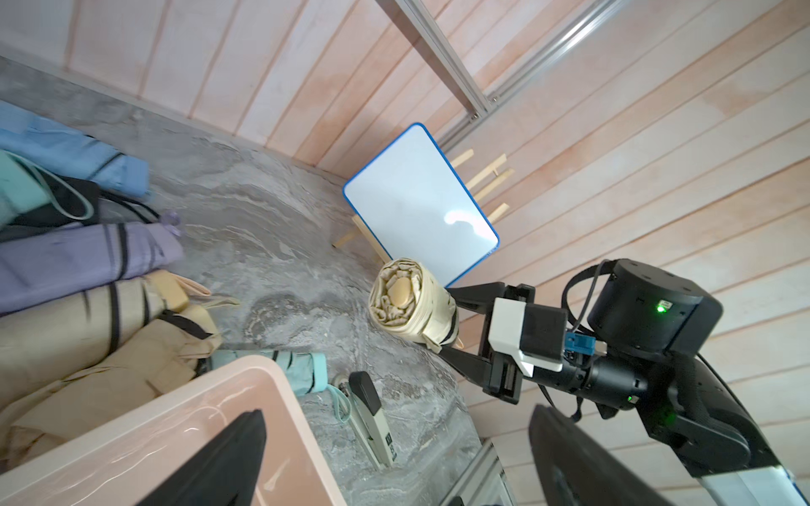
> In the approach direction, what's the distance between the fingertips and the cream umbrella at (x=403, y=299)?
0.119m
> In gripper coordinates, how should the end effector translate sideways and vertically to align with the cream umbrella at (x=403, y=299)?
0.004m right, then 0.036m down
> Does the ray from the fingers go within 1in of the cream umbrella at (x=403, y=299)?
no
